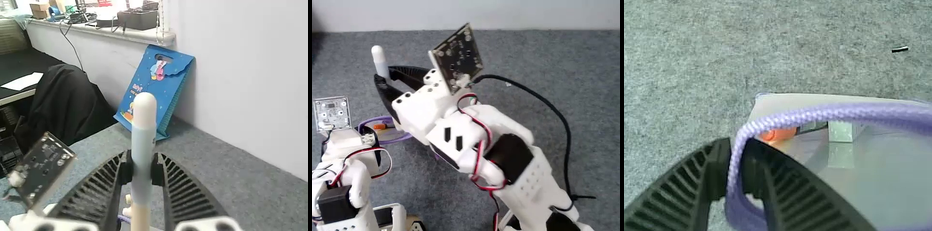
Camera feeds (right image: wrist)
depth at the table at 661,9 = 275 millimetres
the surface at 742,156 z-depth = 122 millimetres
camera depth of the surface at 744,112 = 272 millimetres
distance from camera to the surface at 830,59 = 285 millimetres
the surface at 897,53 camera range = 291 millimetres
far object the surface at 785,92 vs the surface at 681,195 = The surface at 785,92
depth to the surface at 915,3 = 298 millimetres
